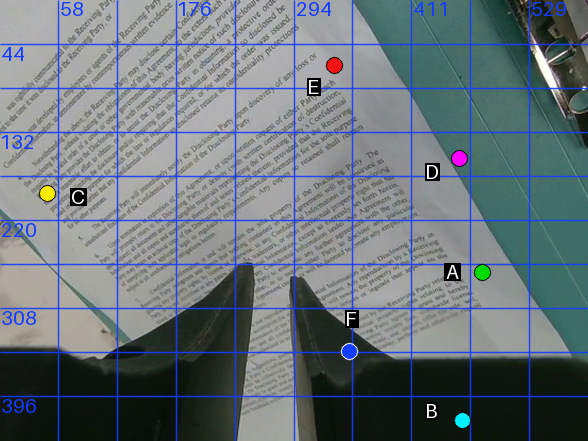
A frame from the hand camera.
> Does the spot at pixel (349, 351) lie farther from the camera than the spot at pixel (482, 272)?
no
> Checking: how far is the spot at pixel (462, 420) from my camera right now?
From where the picture was taken, the spot at pixel (462, 420) is about 3.1 centimeters away.
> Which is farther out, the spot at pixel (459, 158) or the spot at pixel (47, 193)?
Of the spot at pixel (459, 158) and the spot at pixel (47, 193), the more remote from the camera is the spot at pixel (47, 193).
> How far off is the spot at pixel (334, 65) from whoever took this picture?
Measured from the camera, the spot at pixel (334, 65) is 17.4 centimeters away.
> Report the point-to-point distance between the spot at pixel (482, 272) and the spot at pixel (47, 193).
The vector from the spot at pixel (482, 272) to the spot at pixel (47, 193) has a length of 22.7 centimeters.
